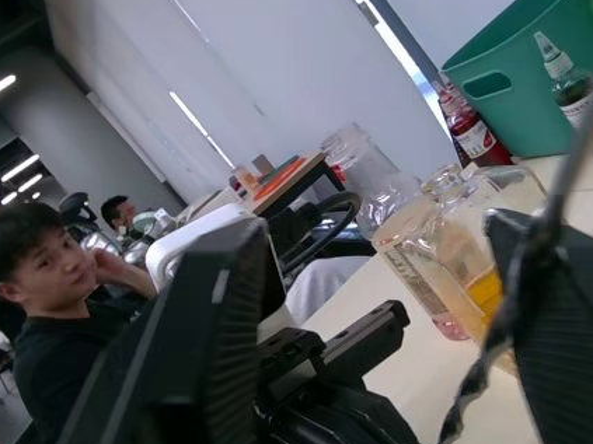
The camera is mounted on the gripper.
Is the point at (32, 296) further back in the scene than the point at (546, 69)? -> Yep
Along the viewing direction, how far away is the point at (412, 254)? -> 0.367 m
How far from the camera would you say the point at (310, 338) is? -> 0.220 m
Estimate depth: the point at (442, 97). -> 0.657 m
